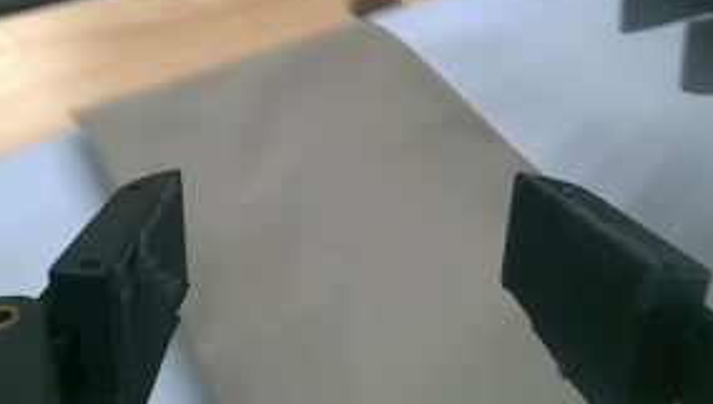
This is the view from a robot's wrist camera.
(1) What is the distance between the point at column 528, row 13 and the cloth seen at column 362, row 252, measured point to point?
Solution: 0.249 m.
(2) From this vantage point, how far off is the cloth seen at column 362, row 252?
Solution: 0.213 m.
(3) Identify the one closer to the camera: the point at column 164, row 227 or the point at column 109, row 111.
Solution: The point at column 164, row 227.
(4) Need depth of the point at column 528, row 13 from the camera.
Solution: 0.381 m.
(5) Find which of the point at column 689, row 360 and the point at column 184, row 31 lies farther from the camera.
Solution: The point at column 184, row 31.
